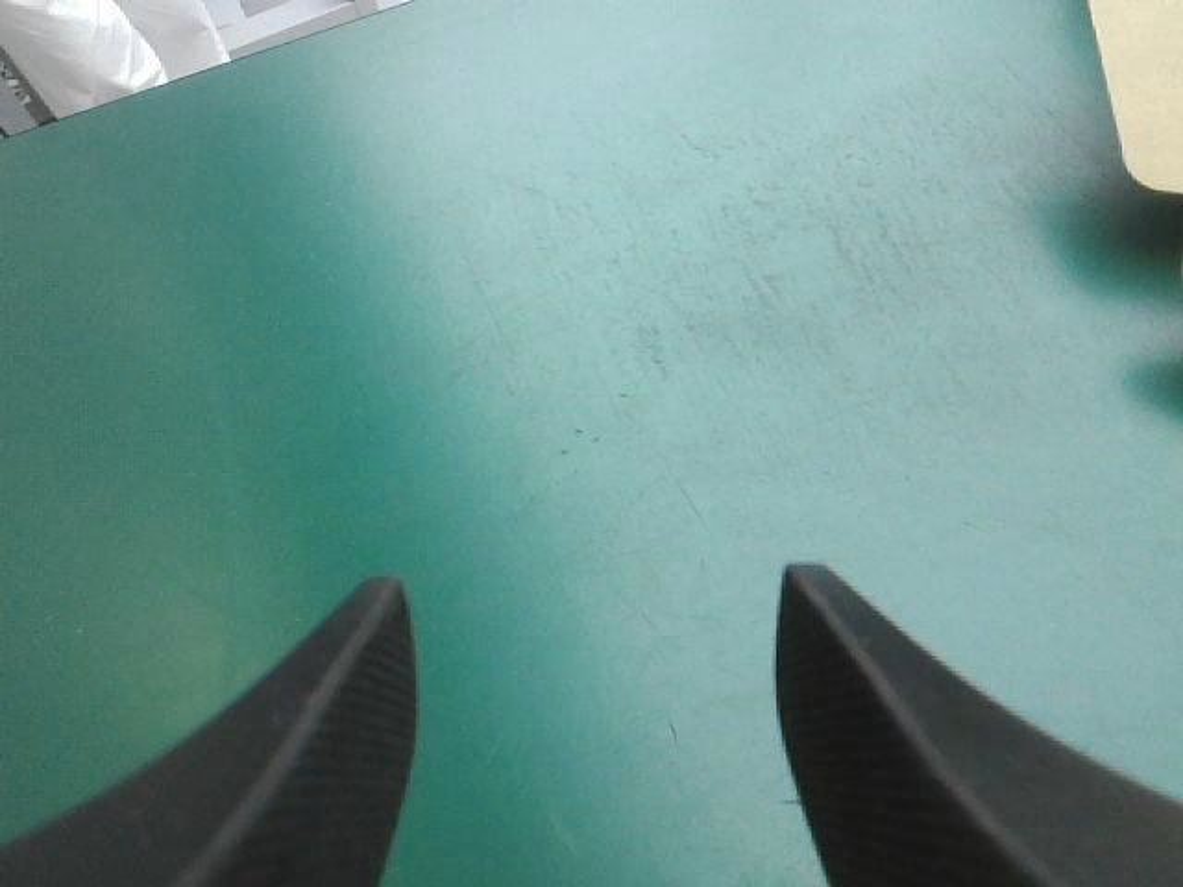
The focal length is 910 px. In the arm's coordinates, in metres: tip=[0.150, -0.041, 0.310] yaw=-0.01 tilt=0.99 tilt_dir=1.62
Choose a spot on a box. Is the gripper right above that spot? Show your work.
Box: pixel (1146, 95)
Where the gripper would land: below the image
Gap right in the image ≈ 0.252 m
Gap up in the image ≈ 0.319 m
Image right, in the arm's axes = (cos(yaw), sin(yaw)) = (cos(-0.01), sin(-0.01)) = (1.000, -0.010)
Image up, in the arm's axes = (-sin(yaw), cos(yaw)) = (0.010, 1.000)
Move = gap right × image right + gap up × image up = 0.252 × (1.000, -0.010) + 0.319 × (0.010, 1.000) = (0.255, 0.316) m
Goal = tip + move = (0.150, -0.041) + (0.255, 0.316) = (0.405, 0.275) m
Length of the move = √(0.255² + 0.316²) = 0.406 m
Lined up (within 0.02 m)? 0.406 ≥ 0.02, so no
